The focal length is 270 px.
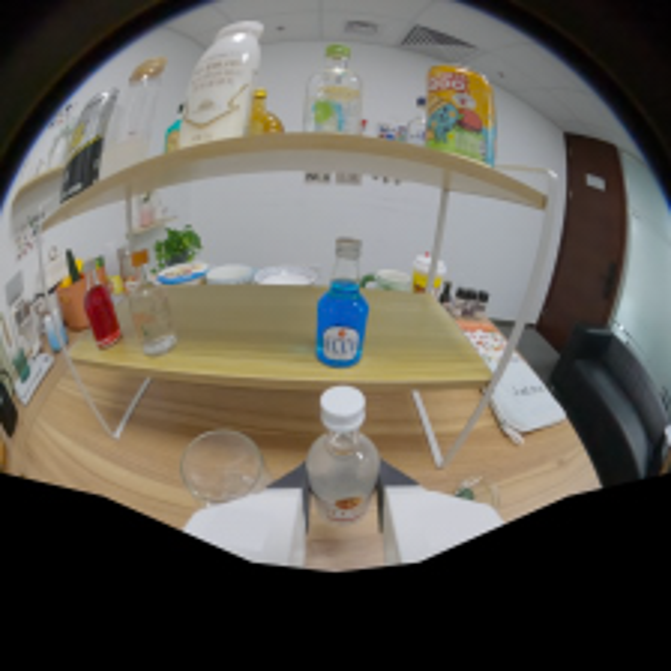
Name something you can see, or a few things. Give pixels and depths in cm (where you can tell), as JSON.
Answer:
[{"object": "red bottle", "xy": [100, 313]}, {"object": "clear bottle", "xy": [342, 468]}, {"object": "empty glass", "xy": [226, 465]}, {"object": "blue bottle", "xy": [342, 322], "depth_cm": 18.9}]

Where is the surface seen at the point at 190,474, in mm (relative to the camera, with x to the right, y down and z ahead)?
(-106, 100, 149)

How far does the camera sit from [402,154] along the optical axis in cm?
11.4

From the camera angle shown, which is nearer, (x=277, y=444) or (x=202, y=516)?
(x=202, y=516)

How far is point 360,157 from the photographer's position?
0.133 meters

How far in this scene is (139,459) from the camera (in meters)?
0.250

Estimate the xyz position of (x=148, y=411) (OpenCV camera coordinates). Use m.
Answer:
(-0.299, 0.119, 0.326)

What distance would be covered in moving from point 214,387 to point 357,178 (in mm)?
1789

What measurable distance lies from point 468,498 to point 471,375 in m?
0.135

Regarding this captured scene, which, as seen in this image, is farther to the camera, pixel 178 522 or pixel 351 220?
pixel 351 220

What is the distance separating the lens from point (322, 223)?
1818 mm

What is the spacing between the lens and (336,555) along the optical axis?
197 mm

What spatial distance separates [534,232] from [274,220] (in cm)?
239.0

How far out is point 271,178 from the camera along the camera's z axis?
1.604 m

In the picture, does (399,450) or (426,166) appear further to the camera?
(399,450)

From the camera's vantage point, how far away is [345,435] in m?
0.100

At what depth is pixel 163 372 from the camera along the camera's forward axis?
19.1cm

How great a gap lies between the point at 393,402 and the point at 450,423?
9.8cm
